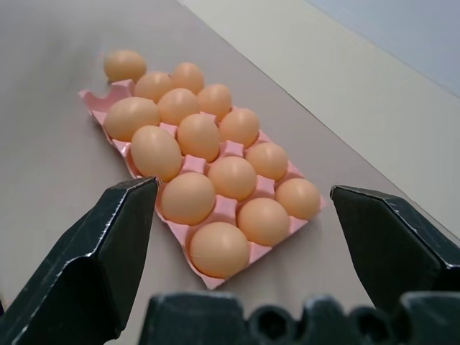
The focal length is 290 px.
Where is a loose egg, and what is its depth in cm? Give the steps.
Location: (125, 65)
Edge pixels: (103, 66), (146, 66)
Span in pixels = 146 − 103 = 43 px
Real span ≈ 4.8 cm
Distance = focal length × real span ÷ span in pixels = 290 × 4.8 ÷ 43 = 32.4 cm
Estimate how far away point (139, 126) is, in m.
0.25
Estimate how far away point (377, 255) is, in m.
0.07
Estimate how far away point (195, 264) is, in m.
0.20
